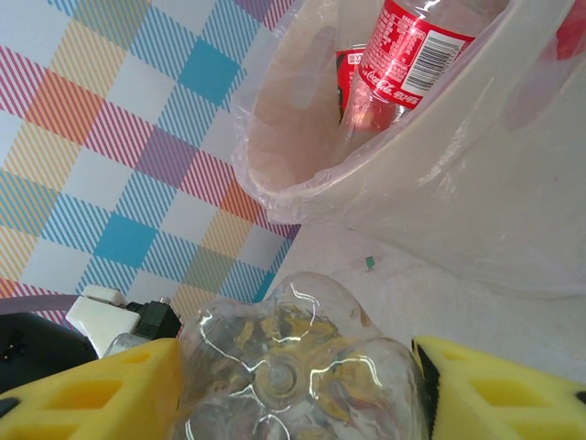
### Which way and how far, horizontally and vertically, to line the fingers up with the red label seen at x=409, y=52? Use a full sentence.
For the TCP to aim directly at the red label seen at x=409, y=52, the required in-plane correction is 6.3 centimeters to the right and 6.9 centimeters up.

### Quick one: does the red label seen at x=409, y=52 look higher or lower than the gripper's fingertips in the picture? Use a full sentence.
The red label seen at x=409, y=52 is higher in the picture.

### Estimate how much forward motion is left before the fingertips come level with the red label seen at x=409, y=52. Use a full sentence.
In the pointing direction, the distance still to close between the jaws and the red label seen at x=409, y=52 is 14.4 centimeters.

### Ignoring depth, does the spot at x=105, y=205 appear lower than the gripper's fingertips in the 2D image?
No.

